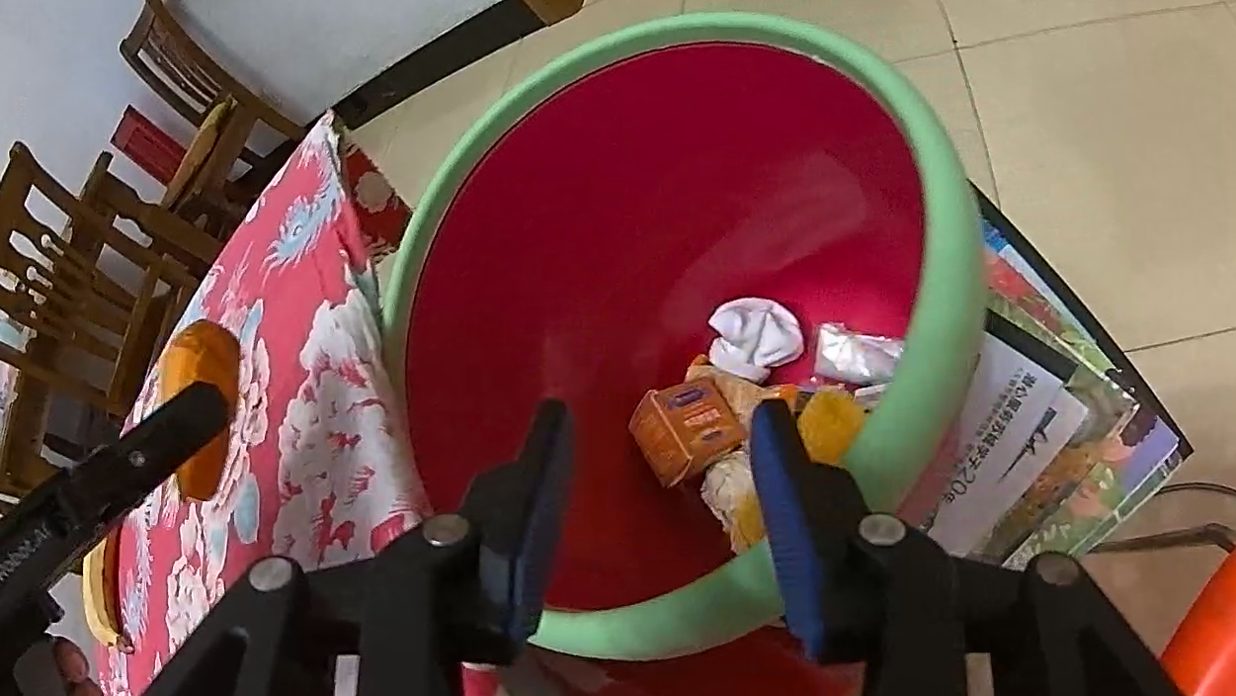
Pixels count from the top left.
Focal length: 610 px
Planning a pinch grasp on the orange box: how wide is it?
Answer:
6.0 cm.
